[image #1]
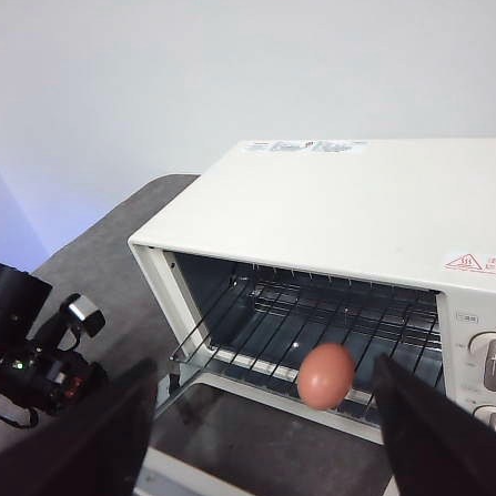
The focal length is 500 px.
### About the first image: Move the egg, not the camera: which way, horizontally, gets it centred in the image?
left

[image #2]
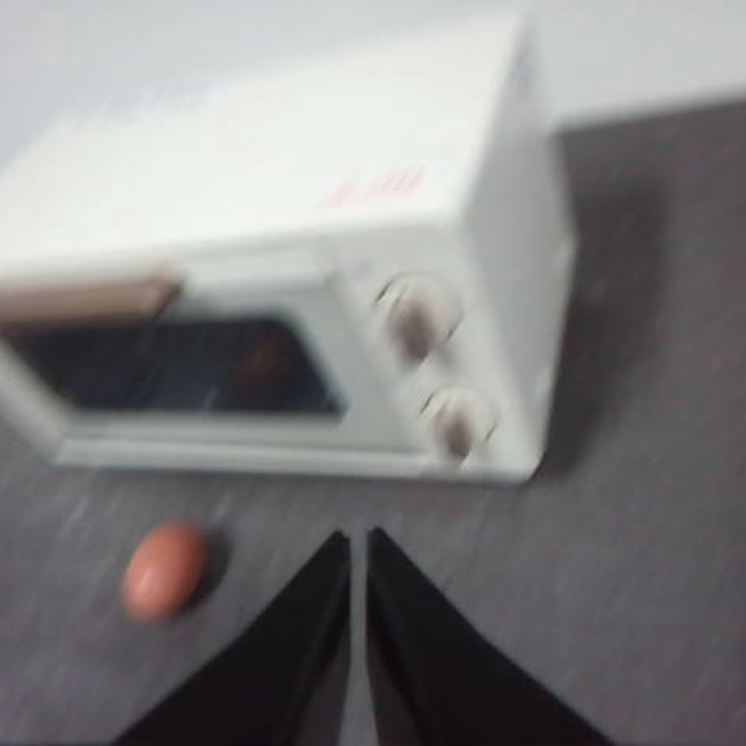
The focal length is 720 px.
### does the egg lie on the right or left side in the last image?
left

